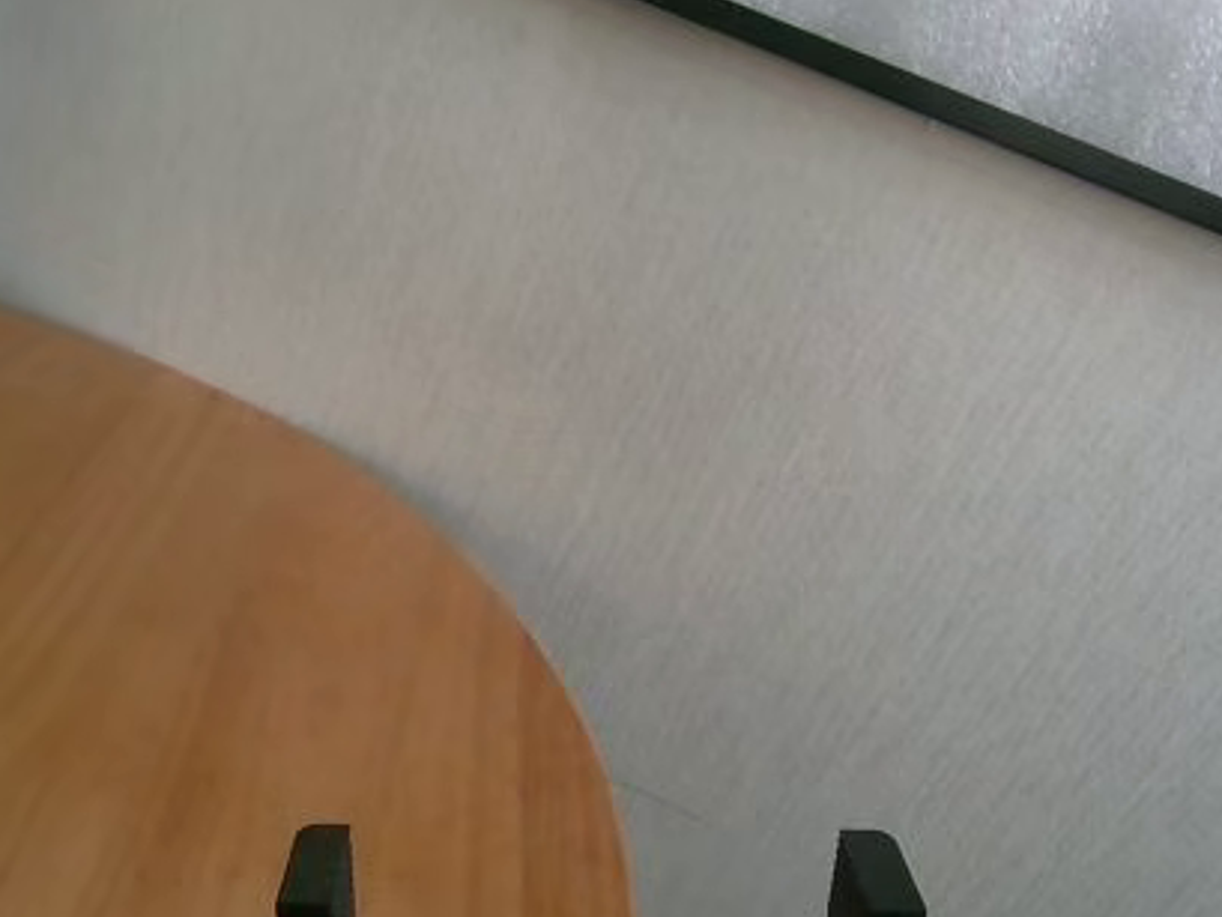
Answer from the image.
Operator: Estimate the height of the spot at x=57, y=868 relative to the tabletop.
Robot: Its height is 0.000 m.
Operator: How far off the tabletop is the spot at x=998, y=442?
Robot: It's 0.126 m up.
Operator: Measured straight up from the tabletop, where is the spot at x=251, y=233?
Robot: Its height is 0.082 m.
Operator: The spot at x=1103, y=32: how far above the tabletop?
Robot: It's 0.283 m up.
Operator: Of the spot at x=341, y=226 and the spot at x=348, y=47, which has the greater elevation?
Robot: The spot at x=348, y=47 is higher.
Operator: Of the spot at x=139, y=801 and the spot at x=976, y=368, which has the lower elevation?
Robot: The spot at x=139, y=801 is lower.
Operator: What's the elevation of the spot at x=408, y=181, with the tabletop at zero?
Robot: Its height is 0.133 m.
